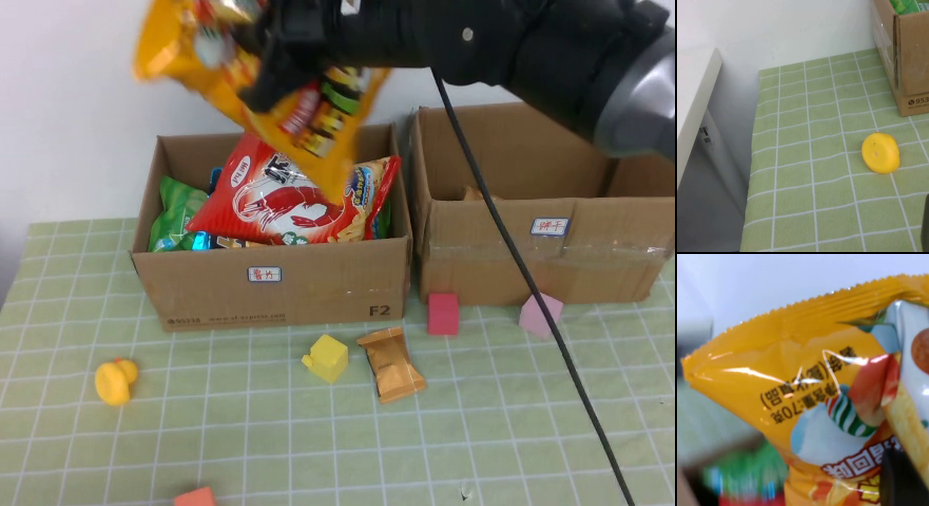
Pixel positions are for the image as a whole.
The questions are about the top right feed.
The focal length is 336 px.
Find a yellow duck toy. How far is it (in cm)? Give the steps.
Pixel: (880, 153)
Edge pixels: (881, 133), (881, 173)
Span in the image = 173 - 133 = 40 px
True span ≈ 5.0 cm
Distance = focal length * true span / span in the image = 336 * 5.0 / 40 = 42.0 cm
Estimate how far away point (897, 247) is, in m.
0.342
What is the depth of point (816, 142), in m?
0.497
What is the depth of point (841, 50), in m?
0.681
